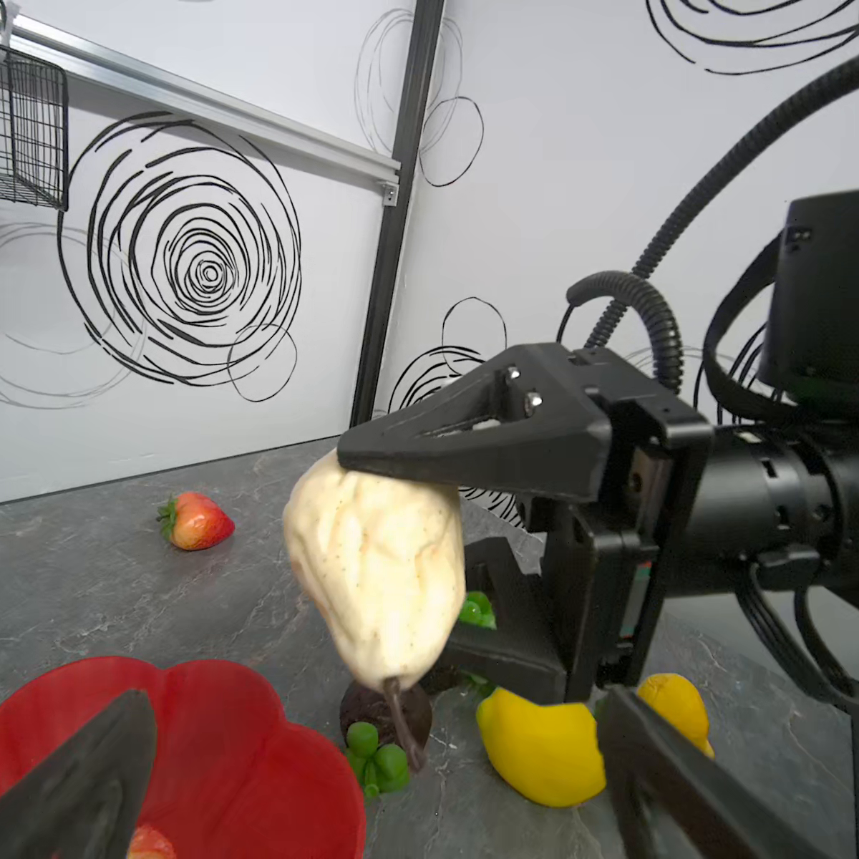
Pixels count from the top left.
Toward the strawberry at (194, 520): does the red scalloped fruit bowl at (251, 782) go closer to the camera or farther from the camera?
farther
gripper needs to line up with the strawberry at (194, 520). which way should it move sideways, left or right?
left
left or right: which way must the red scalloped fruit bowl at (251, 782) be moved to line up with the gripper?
right
